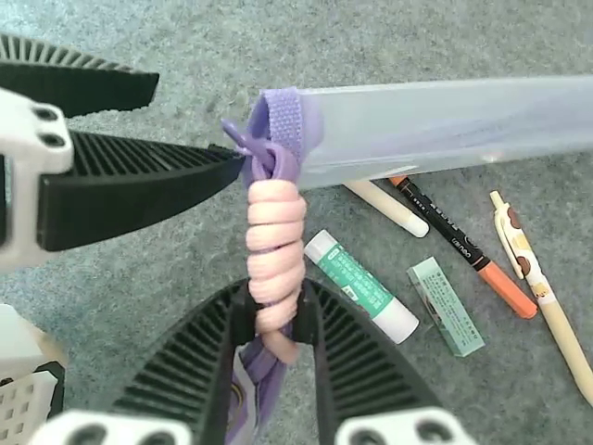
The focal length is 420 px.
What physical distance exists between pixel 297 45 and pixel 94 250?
0.202m

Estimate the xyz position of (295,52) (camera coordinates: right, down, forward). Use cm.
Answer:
(-0.8, -12.6, 31.0)

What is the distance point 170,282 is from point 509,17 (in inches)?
12.36

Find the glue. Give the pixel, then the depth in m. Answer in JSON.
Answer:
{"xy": [361, 286], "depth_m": 0.247}

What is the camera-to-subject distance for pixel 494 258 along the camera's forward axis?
0.270m

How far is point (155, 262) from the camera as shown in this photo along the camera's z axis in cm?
26.8

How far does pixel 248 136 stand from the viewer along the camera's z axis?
146 millimetres

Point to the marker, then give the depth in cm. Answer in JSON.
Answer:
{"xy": [463, 245], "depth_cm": 26.6}

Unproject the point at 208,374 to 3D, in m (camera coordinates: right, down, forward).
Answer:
(-0.021, 0.033, 0.091)

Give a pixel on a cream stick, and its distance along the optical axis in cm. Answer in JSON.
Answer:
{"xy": [388, 207], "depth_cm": 26.8}

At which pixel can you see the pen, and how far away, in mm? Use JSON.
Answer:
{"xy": [542, 297], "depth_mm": 258}

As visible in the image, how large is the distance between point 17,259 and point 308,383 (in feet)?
0.603

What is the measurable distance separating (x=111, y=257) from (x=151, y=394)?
20.8 cm

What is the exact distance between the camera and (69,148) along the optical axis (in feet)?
0.317

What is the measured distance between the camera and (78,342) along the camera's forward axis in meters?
0.255

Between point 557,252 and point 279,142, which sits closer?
point 279,142

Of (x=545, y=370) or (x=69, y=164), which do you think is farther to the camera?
(x=545, y=370)

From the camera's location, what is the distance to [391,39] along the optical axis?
1.029ft

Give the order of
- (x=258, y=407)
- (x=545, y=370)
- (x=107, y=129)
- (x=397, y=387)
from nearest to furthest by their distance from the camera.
(x=397, y=387), (x=258, y=407), (x=545, y=370), (x=107, y=129)

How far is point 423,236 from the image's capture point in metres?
0.273

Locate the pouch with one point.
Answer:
[445, 121]

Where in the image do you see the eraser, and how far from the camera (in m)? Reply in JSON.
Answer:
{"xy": [445, 307], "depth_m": 0.246}

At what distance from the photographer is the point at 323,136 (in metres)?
0.148
